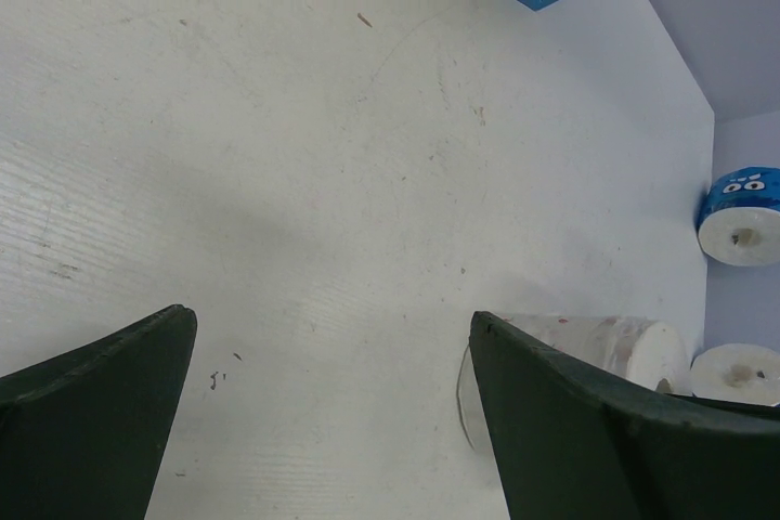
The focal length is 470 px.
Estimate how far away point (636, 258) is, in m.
0.551
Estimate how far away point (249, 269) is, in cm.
24.3
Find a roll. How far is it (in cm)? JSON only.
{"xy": [752, 213], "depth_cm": 63.0}
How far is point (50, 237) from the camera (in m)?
0.189
